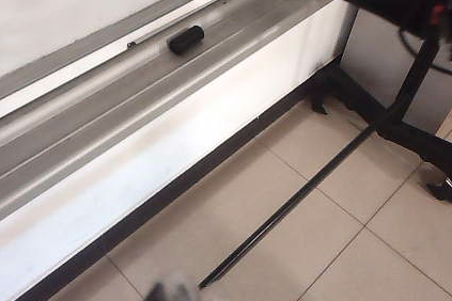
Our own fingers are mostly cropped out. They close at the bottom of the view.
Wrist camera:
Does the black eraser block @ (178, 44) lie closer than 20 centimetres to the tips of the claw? No.
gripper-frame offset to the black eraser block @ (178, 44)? Left: 2.4 centimetres, down: 8.2 centimetres, forward: 33.7 centimetres.
